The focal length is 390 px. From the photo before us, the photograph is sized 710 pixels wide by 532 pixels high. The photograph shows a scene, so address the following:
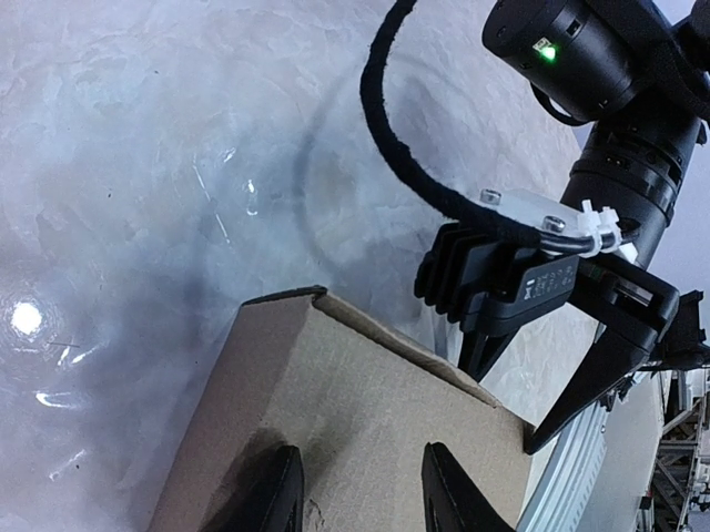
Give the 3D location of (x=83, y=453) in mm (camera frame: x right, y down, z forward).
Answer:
(-99, 68, 107)

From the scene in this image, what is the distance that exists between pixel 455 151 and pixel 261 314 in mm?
196

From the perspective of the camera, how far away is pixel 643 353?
12.5 cm

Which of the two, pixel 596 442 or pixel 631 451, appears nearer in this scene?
pixel 596 442

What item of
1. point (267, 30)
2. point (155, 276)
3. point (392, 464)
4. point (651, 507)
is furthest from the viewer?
point (651, 507)

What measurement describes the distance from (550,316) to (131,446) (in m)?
0.33

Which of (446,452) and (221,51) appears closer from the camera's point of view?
(446,452)

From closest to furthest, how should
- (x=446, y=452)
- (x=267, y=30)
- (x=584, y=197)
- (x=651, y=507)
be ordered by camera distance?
(x=446, y=452) → (x=584, y=197) → (x=267, y=30) → (x=651, y=507)

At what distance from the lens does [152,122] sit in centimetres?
14.0

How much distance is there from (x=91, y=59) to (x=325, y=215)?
0.438ft

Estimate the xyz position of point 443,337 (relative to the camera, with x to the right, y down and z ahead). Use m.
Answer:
(0.052, 0.042, 0.228)

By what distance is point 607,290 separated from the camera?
13.9cm

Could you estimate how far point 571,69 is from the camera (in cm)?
12.6

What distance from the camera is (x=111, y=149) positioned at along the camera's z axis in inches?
5.08

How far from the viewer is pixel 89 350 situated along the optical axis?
116 millimetres

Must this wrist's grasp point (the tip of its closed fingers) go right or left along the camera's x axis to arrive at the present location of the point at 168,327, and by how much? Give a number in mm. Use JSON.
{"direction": "left", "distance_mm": 73}

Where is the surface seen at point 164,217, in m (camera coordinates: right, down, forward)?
(-0.075, -0.019, 0.141)

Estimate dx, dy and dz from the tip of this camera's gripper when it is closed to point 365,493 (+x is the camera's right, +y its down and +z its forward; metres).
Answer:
(0.002, 0.019, 0.012)

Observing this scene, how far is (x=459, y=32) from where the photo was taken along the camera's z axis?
0.31 metres

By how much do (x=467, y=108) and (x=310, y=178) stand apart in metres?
0.17

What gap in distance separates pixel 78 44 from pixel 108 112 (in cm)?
3.9

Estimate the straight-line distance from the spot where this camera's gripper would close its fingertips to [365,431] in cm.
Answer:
1.5

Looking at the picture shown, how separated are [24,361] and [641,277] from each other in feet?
0.77

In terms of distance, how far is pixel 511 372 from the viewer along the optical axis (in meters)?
0.27

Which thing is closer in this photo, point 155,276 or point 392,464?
point 392,464

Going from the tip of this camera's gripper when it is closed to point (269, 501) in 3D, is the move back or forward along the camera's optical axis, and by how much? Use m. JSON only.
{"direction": "back", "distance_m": 0.028}

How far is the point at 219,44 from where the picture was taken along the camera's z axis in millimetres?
163
